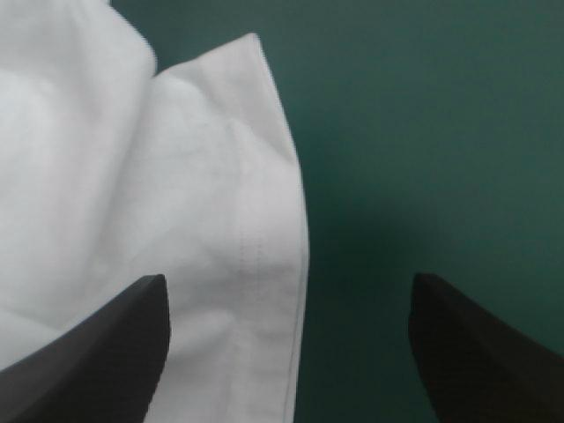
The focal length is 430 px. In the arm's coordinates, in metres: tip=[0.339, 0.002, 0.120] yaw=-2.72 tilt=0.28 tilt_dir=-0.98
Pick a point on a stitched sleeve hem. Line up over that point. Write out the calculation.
Stitched sleeve hem: pixel (265, 256)
Where the gripper would land: (289, 266)
Offset right in the picture ≈ -0.010 m
Offset up in the picture ≈ 0.003 m
Picture right, in the arm's axes = (cos(yaw), sin(yaw)) = (cos(-2.72), sin(-2.72)) = (-0.912, -0.409)
Picture up, in the arm's axes = (-sin(yaw), cos(yaw)) = (0.409, -0.912)
Move = offset right × picture right + offset up × picture up = -0.010 × (-0.912, -0.409) + 0.003 × (0.409, -0.912) = (0.010, 0.001) m
Goal = tip + move = (0.339, 0.002) + (0.010, 0.001) = (0.349, 0.003) m
Distance to move = √(0.010² + 0.001²) = 0.010 m
Lined up already (within 0.02 m)? 0.010 < 0.02, so yes
